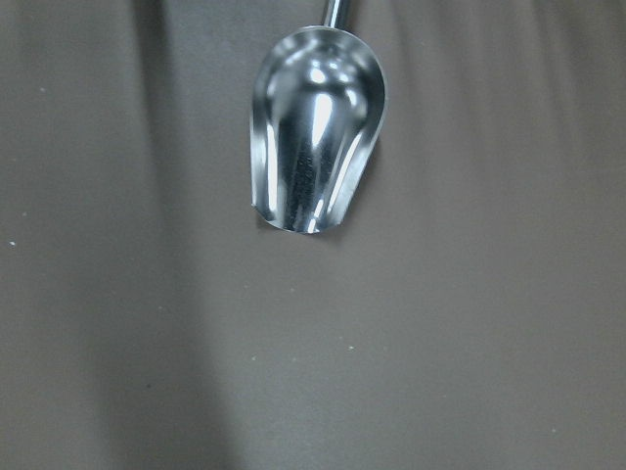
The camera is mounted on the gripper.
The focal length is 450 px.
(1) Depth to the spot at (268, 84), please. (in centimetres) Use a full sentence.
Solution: Relative to the camera, the spot at (268, 84) sits at a depth of 32.5 centimetres.
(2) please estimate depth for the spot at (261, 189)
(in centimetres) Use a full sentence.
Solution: From the lens, the spot at (261, 189) is about 33.7 centimetres away.
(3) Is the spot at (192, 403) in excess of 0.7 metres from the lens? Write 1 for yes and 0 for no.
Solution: 0
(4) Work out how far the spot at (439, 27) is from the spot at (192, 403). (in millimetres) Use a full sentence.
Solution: Taking depth into account, the spot at (439, 27) and the spot at (192, 403) are 361 millimetres apart.
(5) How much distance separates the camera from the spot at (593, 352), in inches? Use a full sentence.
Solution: The z-distance from the camera to the spot at (593, 352) is 14.9 inches.
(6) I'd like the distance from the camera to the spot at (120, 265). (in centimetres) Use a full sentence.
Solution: The spot at (120, 265) appears at a camera distance of 34.6 centimetres.
